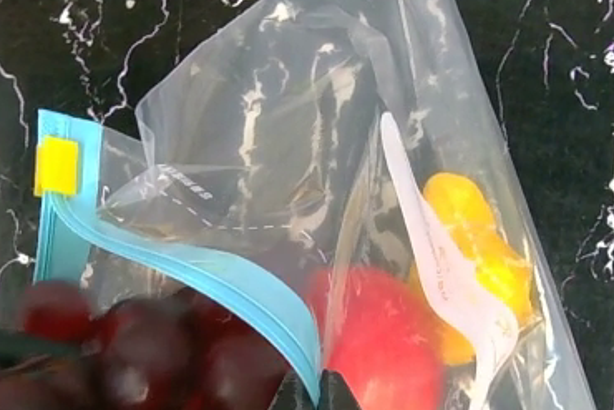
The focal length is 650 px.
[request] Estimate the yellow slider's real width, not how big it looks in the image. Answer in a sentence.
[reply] The physical width of the yellow slider comes out to 1.1 centimetres.
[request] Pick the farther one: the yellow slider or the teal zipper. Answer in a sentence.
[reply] Between the teal zipper and the yellow slider, the one that lies farther from the camera is the yellow slider.
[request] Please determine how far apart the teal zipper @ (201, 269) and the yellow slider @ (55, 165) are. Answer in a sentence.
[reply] In the real scene, the teal zipper and the yellow slider are separated by 6.1 centimetres, point to point.
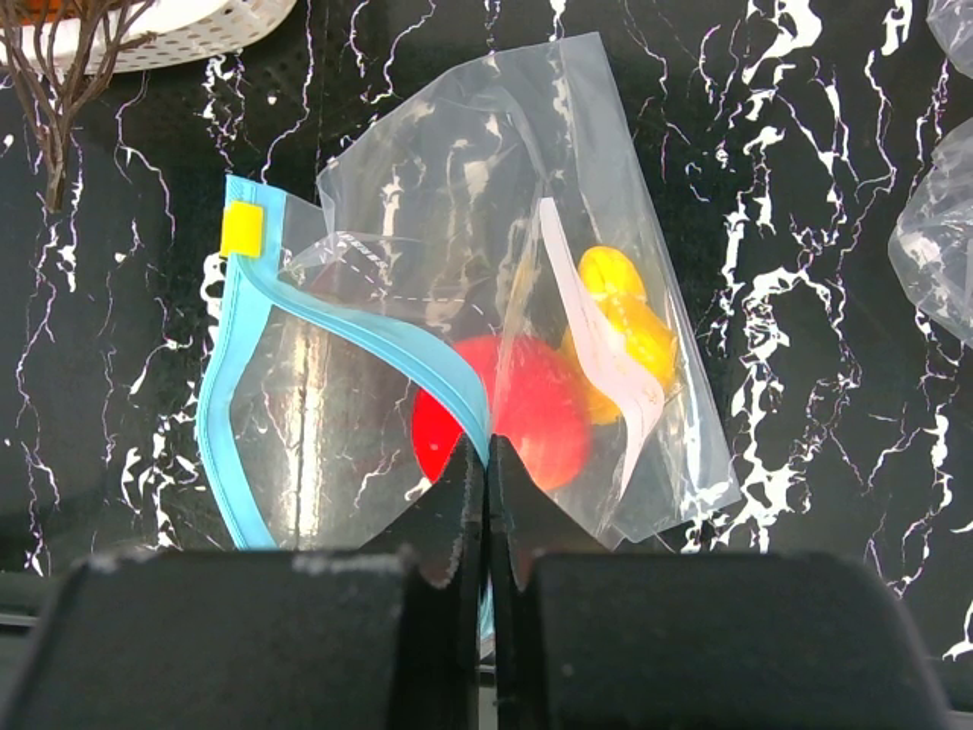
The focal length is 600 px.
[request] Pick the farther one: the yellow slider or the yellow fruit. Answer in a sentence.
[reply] Between the yellow fruit and the yellow slider, the one that lies farther from the camera is the yellow fruit.
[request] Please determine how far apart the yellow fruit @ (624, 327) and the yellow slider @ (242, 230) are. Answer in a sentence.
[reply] In the real scene, the yellow fruit and the yellow slider are separated by 17.9 centimetres, point to point.
